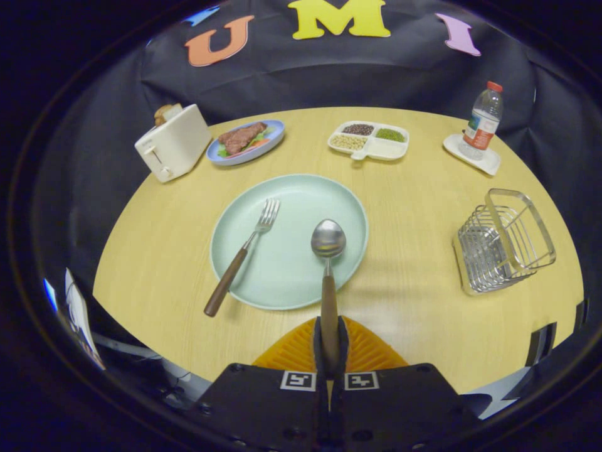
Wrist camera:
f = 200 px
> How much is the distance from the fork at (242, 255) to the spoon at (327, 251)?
It comes to 10.5 centimetres.
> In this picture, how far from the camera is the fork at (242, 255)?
About 23.8 centimetres from the camera.
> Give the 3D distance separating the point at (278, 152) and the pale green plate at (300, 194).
Around 18.3 centimetres, point to point.
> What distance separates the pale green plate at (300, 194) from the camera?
Approximately 31.0 centimetres.
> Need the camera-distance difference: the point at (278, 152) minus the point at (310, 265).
Close to 18.7 centimetres.
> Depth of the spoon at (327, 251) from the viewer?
It's about 20.8 centimetres away.
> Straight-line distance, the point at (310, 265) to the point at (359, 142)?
Best guess: 29.6 centimetres.
